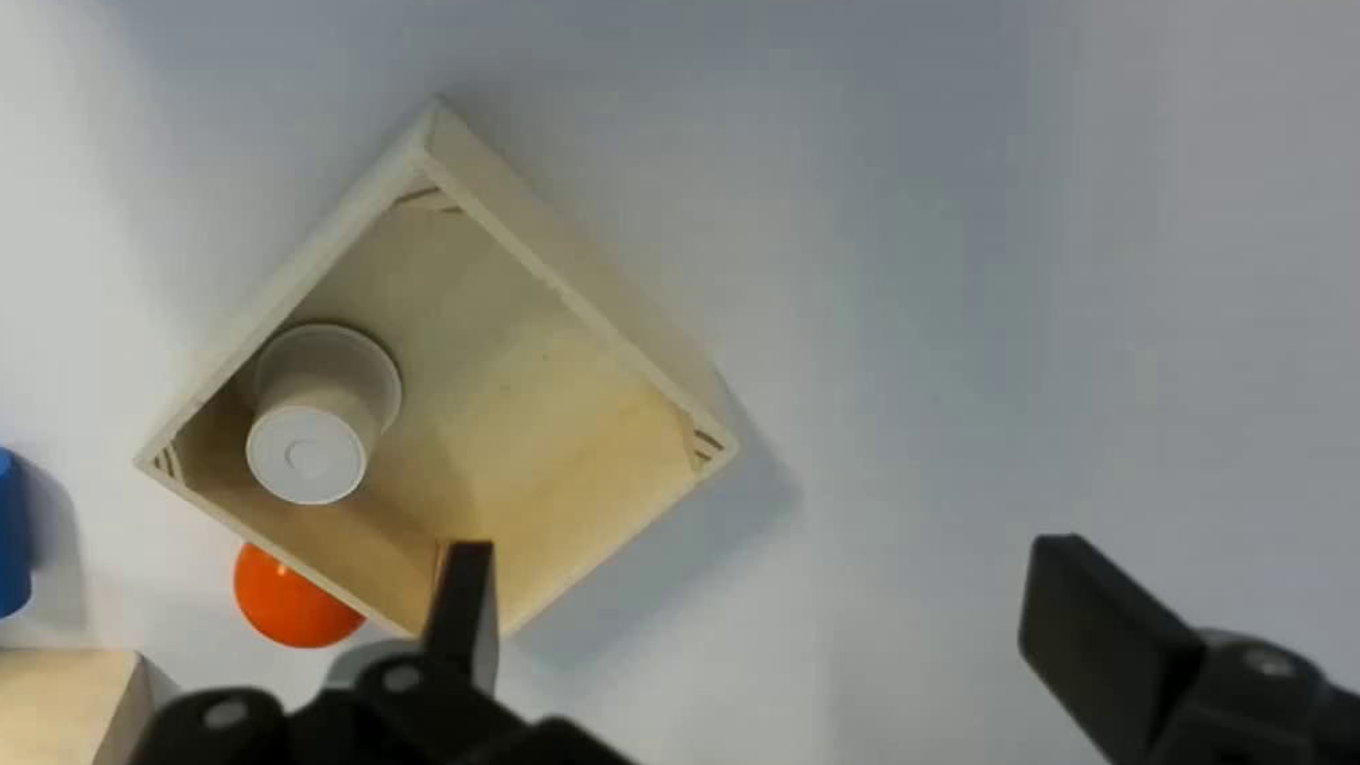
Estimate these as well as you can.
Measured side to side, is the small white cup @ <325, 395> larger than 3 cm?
Yep
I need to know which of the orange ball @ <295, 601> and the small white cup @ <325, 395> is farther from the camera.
The orange ball.
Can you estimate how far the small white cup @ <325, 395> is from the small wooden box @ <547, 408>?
That's roughly 3.4 in.
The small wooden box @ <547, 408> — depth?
Maybe 14.1 in.
